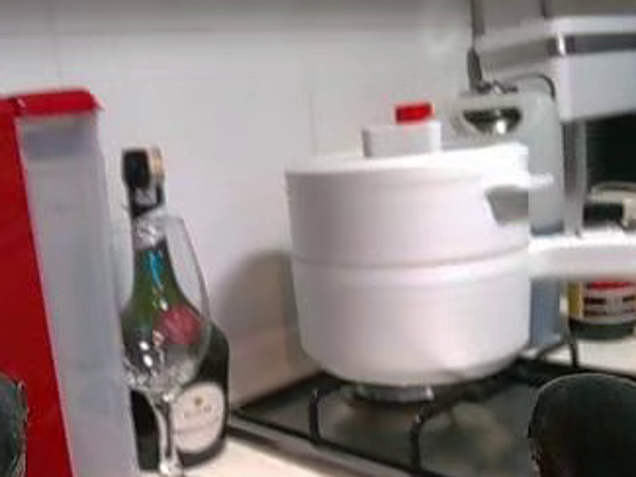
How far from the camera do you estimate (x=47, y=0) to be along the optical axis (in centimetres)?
64.2

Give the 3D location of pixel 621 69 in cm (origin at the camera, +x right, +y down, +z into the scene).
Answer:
(36.1, -20.0, 103.2)

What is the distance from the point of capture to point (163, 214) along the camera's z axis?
59.7cm

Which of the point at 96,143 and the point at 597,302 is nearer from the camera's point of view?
the point at 96,143

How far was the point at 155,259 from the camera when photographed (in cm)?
58.4

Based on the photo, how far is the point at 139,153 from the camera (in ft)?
1.921

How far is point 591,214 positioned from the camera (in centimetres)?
85.3

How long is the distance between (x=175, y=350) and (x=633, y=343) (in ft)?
1.678

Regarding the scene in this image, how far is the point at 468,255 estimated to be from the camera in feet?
1.953

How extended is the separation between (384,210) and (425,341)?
10.1 centimetres

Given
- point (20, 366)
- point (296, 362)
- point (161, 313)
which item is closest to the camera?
point (20, 366)

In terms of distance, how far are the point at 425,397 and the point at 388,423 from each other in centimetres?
4.0

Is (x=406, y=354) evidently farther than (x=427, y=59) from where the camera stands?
No

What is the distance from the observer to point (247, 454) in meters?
0.619

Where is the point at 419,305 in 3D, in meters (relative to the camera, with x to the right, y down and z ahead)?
(0.073, 0.050, 0.593)

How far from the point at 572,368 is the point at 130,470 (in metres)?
0.441

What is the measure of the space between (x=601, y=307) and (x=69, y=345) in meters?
0.609

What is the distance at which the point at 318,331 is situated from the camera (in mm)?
640

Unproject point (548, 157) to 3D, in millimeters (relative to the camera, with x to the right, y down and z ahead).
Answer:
(223, -77, 824)

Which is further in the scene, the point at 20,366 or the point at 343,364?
the point at 343,364

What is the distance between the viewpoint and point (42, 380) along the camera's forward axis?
0.374 metres

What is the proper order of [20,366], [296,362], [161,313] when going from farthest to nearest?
[296,362], [161,313], [20,366]

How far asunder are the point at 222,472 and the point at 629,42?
75.5 centimetres
